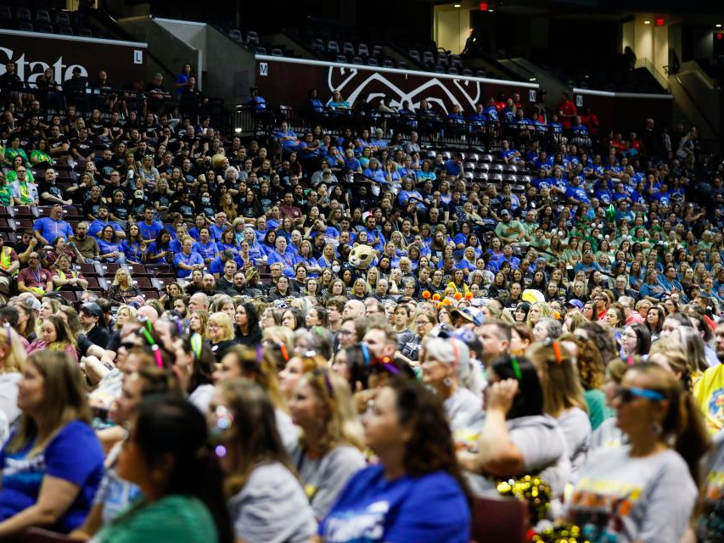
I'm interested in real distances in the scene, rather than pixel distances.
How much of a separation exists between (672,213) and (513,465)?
18699mm

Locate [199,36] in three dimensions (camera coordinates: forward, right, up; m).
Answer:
(23.15, -3.32, 4.78)

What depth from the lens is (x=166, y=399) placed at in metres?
3.11

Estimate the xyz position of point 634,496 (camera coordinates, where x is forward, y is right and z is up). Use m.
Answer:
(3.74, 0.89, -0.74)

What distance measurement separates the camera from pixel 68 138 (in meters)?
16.9

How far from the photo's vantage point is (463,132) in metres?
23.2

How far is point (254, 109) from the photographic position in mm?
19978

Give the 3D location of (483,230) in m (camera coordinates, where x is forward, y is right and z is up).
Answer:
(19.21, 2.05, 0.69)

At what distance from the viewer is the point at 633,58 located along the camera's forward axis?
30482mm

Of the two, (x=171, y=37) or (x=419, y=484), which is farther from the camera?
(x=171, y=37)

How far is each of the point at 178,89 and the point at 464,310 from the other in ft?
38.8

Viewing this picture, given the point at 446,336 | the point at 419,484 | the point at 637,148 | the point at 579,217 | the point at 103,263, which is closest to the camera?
the point at 419,484

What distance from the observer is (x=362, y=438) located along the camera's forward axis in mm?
4250

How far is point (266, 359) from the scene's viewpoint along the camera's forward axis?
5.22 metres

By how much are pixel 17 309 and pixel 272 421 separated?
5520mm

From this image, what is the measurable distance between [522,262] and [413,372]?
37.2ft

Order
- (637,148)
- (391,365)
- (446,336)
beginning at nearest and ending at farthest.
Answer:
(391,365)
(446,336)
(637,148)

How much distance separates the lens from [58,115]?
57.8 ft

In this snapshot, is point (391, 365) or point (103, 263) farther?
point (103, 263)

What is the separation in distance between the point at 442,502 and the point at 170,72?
65.6 feet

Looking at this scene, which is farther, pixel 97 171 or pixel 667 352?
pixel 97 171

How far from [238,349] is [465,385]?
1.10m

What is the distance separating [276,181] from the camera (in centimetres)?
1794
